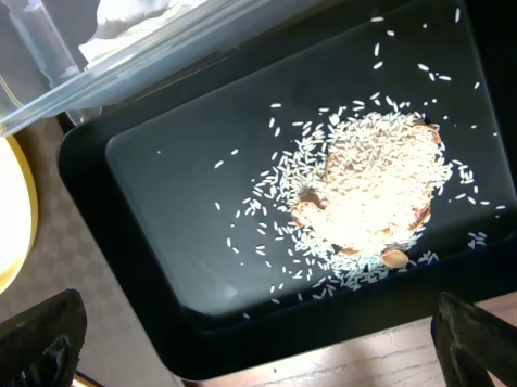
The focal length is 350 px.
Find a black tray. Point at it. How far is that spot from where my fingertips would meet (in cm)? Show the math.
Where the fingertips would meet: at (253, 322), depth ~ 9.5 cm
Black tray: at (142, 179), depth ~ 25.1 cm
Forward = object depth - fingertip depth = 25.1 - 9.5 = 15.6 cm
Right of the fingertips ~ -7.9 cm
Down from the fingertips ~ -4.5 cm
Total distance = sqrt(forward**2 + right**2 + down**2) = sqrt(15.6**2 + (-7.9)**2 + (-4.5)**2) = 18.1 cm
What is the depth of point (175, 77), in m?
0.217
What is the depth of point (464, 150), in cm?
22.5
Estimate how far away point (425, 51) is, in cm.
21.3
